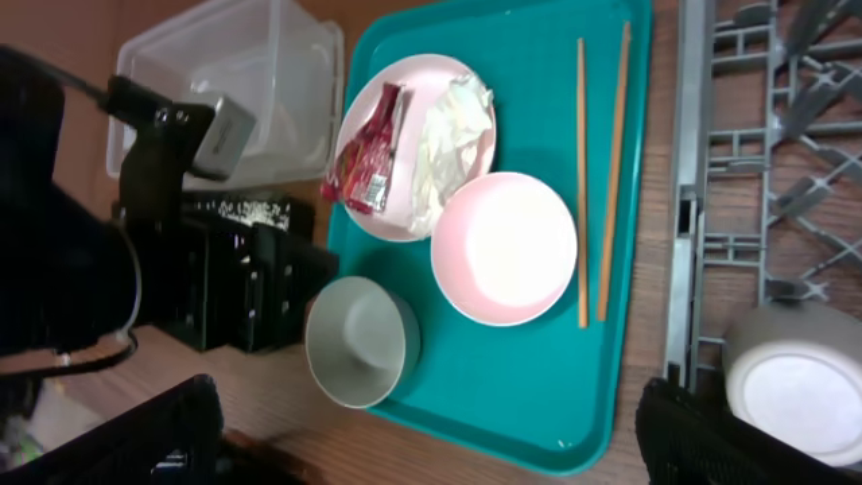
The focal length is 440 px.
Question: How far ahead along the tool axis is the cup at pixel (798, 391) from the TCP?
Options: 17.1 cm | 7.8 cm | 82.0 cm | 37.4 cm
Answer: 7.8 cm

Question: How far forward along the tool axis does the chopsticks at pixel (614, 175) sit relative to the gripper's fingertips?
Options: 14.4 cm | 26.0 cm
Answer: 26.0 cm

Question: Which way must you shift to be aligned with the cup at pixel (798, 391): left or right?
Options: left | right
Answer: right

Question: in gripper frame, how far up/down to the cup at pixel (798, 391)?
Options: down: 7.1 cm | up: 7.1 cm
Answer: down: 7.1 cm

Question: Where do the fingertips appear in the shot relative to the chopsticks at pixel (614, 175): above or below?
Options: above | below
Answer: below

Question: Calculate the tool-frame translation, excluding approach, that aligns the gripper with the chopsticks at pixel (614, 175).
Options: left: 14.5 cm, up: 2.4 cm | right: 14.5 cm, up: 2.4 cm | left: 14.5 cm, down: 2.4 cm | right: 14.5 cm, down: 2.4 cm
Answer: right: 14.5 cm, down: 2.4 cm

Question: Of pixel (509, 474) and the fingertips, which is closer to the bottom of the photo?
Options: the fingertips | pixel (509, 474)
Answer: pixel (509, 474)

